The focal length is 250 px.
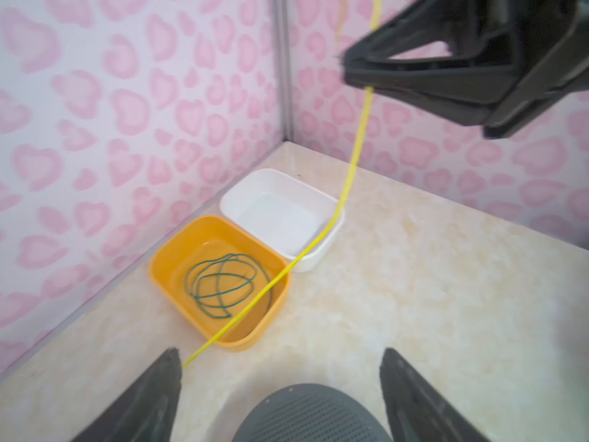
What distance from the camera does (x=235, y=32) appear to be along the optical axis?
534 millimetres

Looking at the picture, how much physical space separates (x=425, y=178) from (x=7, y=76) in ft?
2.59

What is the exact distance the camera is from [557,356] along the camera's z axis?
0.38 m

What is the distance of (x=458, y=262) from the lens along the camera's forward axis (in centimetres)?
47.9

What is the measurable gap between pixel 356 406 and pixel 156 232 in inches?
19.75

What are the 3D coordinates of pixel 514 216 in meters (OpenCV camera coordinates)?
(0.485, -0.009, 0.584)

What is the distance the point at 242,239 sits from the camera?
1.541 ft

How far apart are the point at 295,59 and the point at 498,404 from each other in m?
0.75

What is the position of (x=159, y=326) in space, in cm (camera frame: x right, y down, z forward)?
(-23.9, 17.4, 42.0)

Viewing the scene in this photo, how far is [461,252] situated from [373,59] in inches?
18.28

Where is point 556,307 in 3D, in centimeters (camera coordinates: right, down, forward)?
(41.2, 12.8, 42.1)

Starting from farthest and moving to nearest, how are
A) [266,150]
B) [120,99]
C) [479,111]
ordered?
[266,150], [120,99], [479,111]

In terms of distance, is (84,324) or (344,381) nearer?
(344,381)

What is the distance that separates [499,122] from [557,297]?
0.45 m

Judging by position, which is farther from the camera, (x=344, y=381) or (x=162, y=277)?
(x=162, y=277)

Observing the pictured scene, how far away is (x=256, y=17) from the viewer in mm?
562

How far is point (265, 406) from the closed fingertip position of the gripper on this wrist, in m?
0.25

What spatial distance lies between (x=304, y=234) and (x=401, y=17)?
1.372ft

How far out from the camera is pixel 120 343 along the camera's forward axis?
404 mm

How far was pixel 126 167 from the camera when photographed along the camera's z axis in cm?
44.9

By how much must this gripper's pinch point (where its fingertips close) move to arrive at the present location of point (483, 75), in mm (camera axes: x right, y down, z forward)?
(90, -111, 21)

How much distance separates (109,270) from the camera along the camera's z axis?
0.49 meters

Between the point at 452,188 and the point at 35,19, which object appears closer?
the point at 35,19

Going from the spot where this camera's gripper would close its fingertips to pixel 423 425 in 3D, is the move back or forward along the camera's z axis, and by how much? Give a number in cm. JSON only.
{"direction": "back", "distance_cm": 2.4}

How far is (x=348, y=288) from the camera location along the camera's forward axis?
45.4 cm

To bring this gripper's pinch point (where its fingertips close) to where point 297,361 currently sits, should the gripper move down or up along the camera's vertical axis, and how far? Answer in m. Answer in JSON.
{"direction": "down", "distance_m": 0.151}

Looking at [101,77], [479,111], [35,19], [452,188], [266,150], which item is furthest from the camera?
[266,150]
